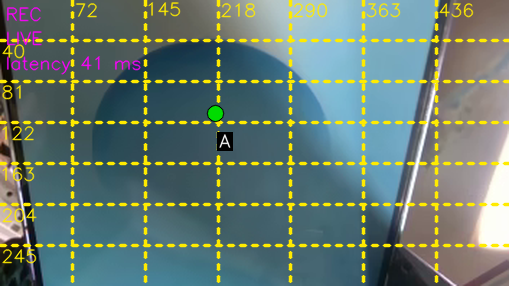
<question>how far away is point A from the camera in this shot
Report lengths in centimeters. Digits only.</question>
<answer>7.8</answer>
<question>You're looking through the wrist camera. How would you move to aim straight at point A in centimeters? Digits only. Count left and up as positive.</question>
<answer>[-0.2, 3.6]</answer>
